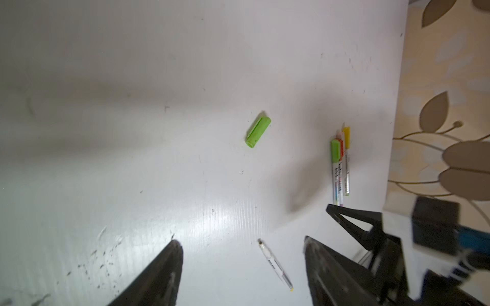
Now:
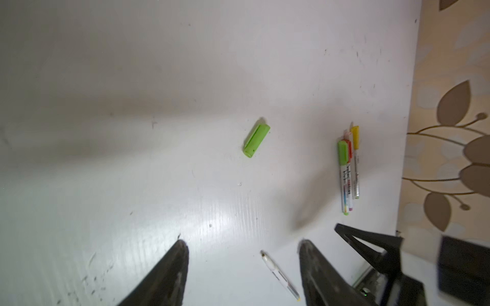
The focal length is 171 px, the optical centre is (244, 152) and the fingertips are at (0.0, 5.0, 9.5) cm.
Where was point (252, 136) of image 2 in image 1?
[254, 127]
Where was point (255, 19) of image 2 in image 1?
[260, 19]
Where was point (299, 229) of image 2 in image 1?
[294, 213]
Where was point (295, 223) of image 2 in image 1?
[290, 208]
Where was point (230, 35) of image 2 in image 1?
[237, 32]
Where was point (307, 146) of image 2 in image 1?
[304, 141]
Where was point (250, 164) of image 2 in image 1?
[252, 154]
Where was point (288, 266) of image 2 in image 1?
[282, 254]
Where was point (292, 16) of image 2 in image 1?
[293, 19]
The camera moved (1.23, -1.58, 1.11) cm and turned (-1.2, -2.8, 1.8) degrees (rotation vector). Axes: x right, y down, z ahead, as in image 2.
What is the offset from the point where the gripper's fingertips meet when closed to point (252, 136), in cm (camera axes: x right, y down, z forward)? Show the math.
In image 1: (254, 127)
Lens distortion: small
Corrected for the turn = (254, 127) rotated by (1.2, 2.8, -1.8) degrees = (262, 123)
Parallax in y = 123 - 136 = -13 px
Pixels from centre = 123 - 152 = -29 px
Depth = (focal length * move down - pixels from centre * move ahead) / parallax = (171 * (-1.58) - (-29) * 1.11) / (-13) = (-270.18 - (-32.19)) / (-13) = -237.99 / (-13) = 18.3 cm
Right of the camera = (x - centre x) * depth / focal length = (252 - 244) * 18.3 / 171 = 0.9 cm
Down from the camera = (y - centre y) * depth / focal length = (136 - 152) * 18.3 / 171 = -1.7 cm
Offset = (right, down, depth) - fingertips = (0.9, -1.7, 18.3) - (0.0, 5.0, 9.5) = (0.9, -6.7, 8.8) cm
Between the fingers? no
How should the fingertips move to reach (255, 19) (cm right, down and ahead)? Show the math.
In image 1: (260, 19)
Lens distortion: small
Corrected for the turn = (260, 19) rotated by (1.2, 2.8, -1.8) degrees = (264, 12)
Parallax in x = 264 - 255 = 9 px, too small to triangulate
Depth by eye ≈ 18.3 cm
Right of the camera ≈ 1.2 cm
Down from the camera ≈ -13.4 cm
Offset = (right, down, depth) - fingertips = (1.2, -13.4, 18.3) - (0.0, 5.0, 9.5) = (1.2, -18.4, 8.8) cm
Between the fingers? no
